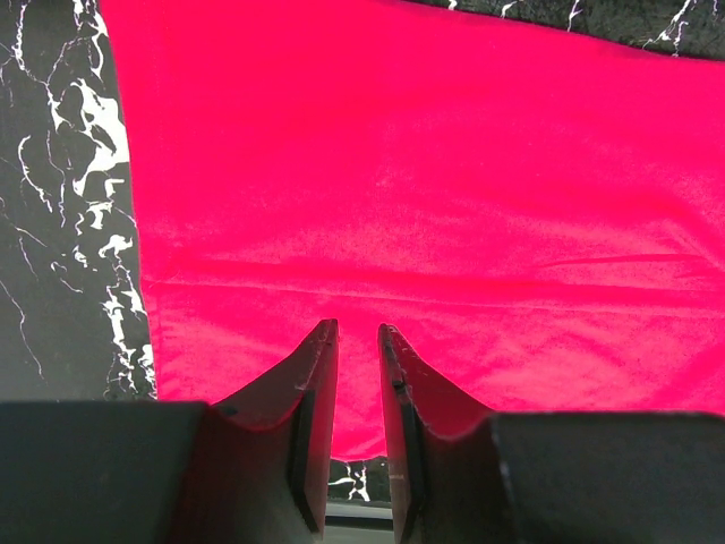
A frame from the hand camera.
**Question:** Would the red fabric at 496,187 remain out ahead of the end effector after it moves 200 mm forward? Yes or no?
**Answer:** no

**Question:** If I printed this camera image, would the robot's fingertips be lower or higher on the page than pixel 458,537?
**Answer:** higher

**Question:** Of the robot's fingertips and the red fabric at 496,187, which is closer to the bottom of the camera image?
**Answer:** the robot's fingertips

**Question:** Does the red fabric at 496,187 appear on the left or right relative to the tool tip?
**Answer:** right

